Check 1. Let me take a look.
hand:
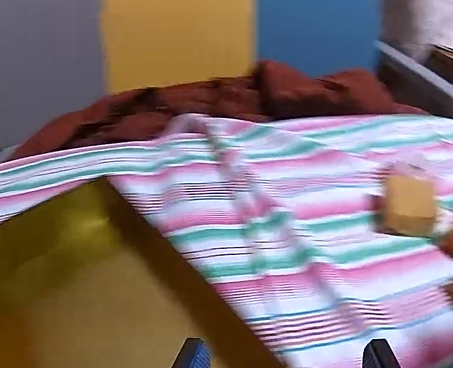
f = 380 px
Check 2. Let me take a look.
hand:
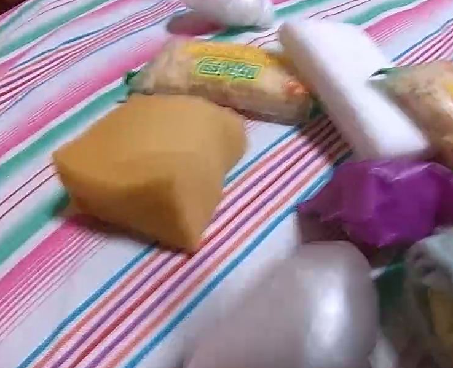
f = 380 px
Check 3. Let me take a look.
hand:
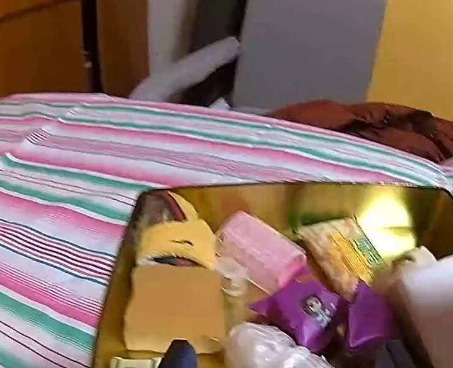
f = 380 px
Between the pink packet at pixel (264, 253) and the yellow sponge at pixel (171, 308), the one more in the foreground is the yellow sponge.
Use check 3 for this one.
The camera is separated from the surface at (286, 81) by 101.2cm.
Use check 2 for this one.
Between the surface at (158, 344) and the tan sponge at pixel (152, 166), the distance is 6.2cm.
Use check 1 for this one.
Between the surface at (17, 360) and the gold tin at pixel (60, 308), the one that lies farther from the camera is the gold tin at pixel (60, 308).
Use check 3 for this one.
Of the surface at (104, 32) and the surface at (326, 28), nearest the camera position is the surface at (326, 28).
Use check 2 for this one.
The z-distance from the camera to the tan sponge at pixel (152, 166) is 13.3cm.
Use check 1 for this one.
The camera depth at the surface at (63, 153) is 48.3cm.
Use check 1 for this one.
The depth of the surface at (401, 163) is 38.6cm.
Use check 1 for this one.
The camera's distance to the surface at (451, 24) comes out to 95.5cm.
